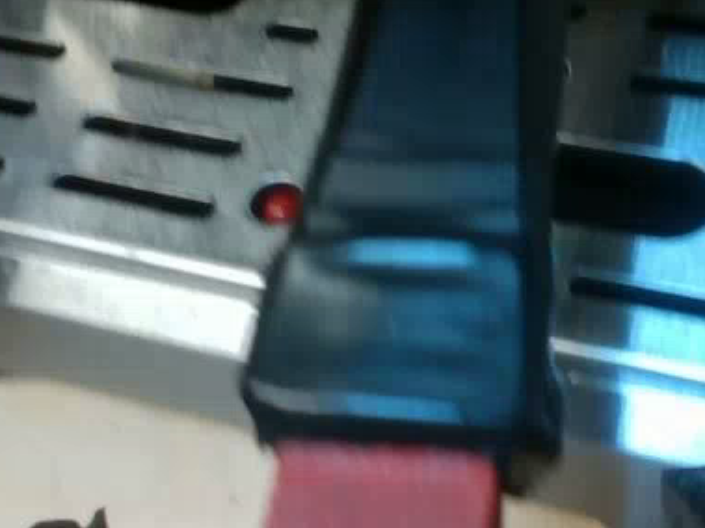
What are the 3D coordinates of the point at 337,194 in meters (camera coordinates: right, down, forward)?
(-0.001, -0.007, 0.109)

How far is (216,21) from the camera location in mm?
256

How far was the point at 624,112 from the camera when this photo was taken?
23.0cm

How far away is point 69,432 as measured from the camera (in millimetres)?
274

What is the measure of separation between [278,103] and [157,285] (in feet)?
0.156

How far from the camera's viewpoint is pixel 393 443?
98 mm

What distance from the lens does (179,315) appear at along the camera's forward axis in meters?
0.222

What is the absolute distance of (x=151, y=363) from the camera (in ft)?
0.749

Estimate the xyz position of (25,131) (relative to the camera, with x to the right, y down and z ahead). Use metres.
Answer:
(-0.070, -0.028, 0.247)

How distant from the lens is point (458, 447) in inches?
3.80

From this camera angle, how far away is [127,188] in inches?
9.36

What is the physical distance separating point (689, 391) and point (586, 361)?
18 millimetres

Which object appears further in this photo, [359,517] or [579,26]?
[579,26]

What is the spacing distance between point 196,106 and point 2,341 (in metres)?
0.064

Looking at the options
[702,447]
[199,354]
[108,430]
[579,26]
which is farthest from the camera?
[108,430]

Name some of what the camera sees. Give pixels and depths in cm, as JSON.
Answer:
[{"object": "drip tray", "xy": [13, 84], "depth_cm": 25.5}, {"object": "handle", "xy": [432, 140], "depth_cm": 11.0}]

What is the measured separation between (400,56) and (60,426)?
186 millimetres

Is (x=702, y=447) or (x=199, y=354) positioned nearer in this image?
(x=702, y=447)
